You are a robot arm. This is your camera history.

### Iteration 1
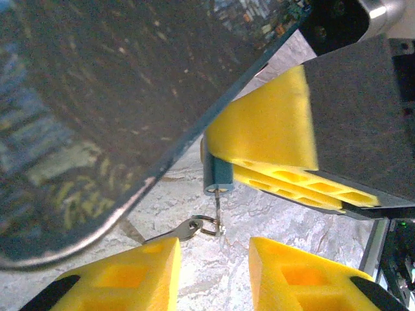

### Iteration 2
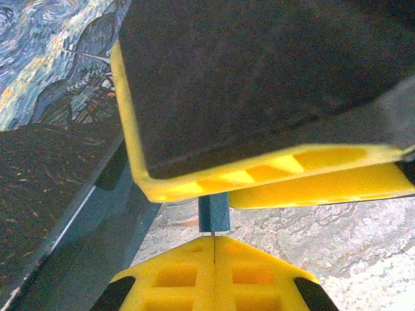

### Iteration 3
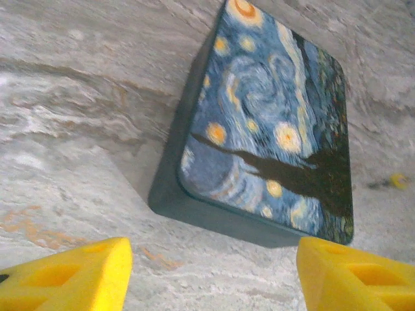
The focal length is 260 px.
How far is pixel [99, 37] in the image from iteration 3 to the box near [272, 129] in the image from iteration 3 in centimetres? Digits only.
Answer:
17.3
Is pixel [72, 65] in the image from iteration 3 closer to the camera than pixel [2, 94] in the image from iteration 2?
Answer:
no
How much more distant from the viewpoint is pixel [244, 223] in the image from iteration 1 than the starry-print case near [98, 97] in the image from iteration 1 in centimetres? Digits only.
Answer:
12.9
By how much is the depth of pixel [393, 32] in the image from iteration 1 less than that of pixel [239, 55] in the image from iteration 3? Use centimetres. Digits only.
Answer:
4.9
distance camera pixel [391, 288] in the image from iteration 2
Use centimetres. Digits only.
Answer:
12.5
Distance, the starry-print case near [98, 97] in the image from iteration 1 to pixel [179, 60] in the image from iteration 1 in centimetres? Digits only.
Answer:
2.0
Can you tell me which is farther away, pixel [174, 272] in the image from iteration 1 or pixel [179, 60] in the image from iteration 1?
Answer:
pixel [174, 272] in the image from iteration 1
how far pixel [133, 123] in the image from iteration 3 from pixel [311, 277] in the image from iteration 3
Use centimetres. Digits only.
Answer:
17.1
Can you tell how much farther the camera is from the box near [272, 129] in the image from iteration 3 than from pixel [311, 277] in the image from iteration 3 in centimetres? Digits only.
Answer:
8.5
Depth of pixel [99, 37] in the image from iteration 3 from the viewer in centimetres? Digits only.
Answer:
22.2
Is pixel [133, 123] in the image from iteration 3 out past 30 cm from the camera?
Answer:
no
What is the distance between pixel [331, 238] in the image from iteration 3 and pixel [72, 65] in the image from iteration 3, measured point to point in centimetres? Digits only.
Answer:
22.7
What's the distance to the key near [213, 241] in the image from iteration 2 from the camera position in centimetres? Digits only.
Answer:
8.4
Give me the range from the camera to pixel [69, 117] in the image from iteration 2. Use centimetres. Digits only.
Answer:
8.4
